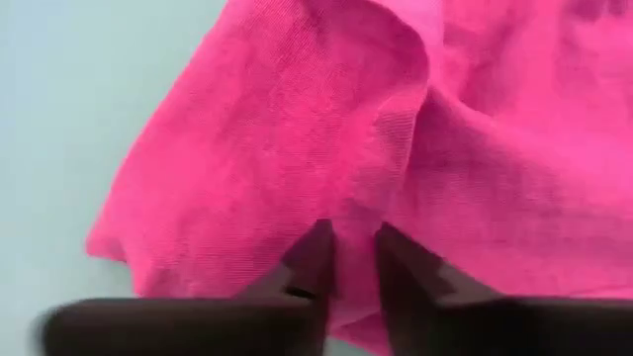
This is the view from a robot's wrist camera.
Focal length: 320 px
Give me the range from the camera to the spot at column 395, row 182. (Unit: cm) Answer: 11.6 centimetres
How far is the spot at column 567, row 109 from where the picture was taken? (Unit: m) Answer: 0.135 metres
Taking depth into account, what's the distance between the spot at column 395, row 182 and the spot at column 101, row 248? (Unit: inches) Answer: 4.5 inches
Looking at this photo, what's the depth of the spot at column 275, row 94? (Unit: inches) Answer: 5.0 inches
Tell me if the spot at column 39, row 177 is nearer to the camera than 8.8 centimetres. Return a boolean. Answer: False
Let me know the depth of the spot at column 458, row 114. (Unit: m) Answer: 0.123 metres
